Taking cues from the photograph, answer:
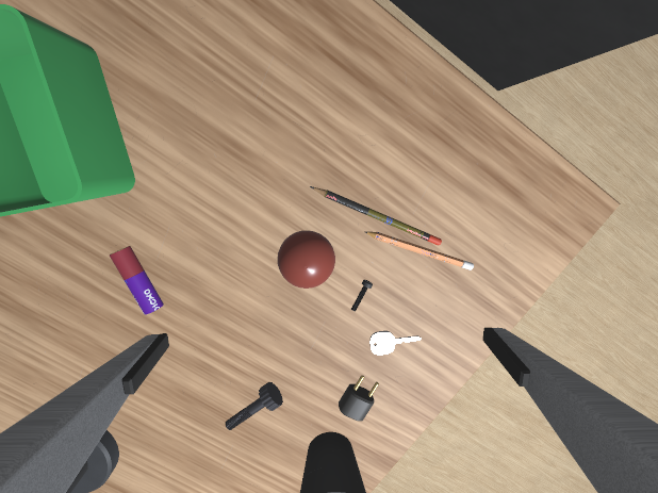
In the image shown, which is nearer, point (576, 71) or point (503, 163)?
point (503, 163)

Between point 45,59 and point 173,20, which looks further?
point 173,20

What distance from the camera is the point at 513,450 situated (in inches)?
49.75

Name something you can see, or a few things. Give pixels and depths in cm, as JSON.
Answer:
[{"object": "key", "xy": [388, 342], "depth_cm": 41.8}, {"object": "battery", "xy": [136, 280], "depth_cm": 37.2}, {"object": "charger", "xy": [357, 400], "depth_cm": 40.8}, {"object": "pen", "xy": [378, 215], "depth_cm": 37.9}, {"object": "ball", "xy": [306, 259], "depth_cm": 33.7}, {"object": "bin", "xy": [31, 126], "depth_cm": 35.1}]

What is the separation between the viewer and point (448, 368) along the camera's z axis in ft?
1.42

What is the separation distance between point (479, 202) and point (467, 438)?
1.14 meters

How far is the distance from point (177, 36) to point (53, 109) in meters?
0.13

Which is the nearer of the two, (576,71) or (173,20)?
(173,20)

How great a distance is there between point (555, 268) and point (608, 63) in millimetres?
909

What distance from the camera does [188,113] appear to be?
35.6cm

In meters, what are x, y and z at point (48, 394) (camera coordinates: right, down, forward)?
(-0.318, 0.168, 0.420)

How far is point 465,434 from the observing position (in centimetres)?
124.1

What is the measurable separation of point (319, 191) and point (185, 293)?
0.18 m

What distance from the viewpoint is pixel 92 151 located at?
0.999 ft

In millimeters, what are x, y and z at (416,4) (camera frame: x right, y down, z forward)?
(203, -560, 867)

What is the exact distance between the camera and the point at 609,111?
1.01 meters

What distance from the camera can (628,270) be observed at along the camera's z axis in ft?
3.69

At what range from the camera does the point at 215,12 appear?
338 millimetres
